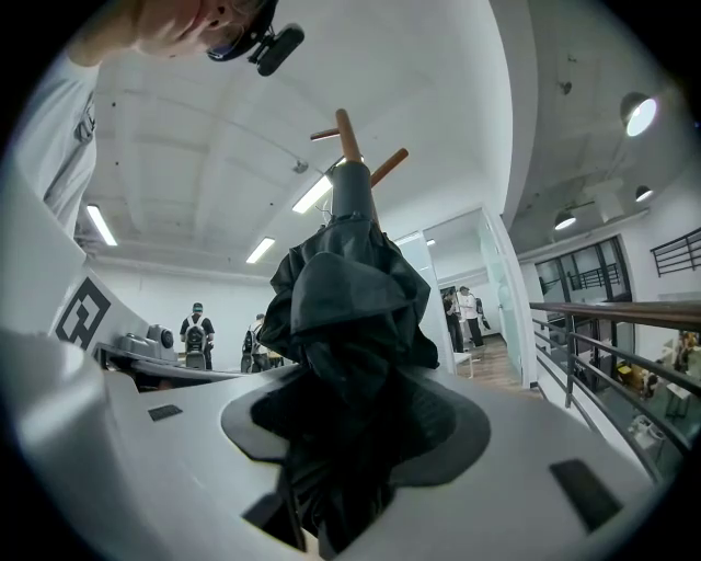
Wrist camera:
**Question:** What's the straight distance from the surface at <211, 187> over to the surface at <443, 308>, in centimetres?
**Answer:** 446.9 cm

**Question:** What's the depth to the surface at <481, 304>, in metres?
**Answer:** Approximately 3.595 m.

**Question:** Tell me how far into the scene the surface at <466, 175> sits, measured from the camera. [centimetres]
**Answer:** Approximately 195.1 cm.

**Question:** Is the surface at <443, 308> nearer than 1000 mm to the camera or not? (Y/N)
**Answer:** N

